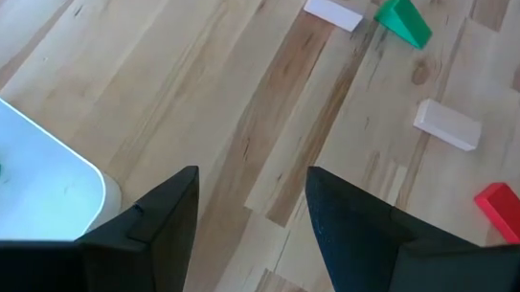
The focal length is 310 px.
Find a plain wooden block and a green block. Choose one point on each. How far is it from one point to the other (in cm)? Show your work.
Plain wooden block: at (439, 120), depth ≈ 31.7 cm
Green block: at (397, 15), depth ≈ 33.9 cm
Gap across the image ≈ 11.9 cm
Depth gap = 33.9 − 31.7 = 2.2 cm
Straight-line distance = √(gap across the image² + depth gap²) = √(11.9² + 2.2²) = 12.1 cm
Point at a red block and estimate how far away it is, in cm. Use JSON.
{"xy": [498, 201], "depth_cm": 29.8}
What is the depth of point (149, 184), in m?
0.296
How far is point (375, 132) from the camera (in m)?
0.324
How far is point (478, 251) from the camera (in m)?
0.045
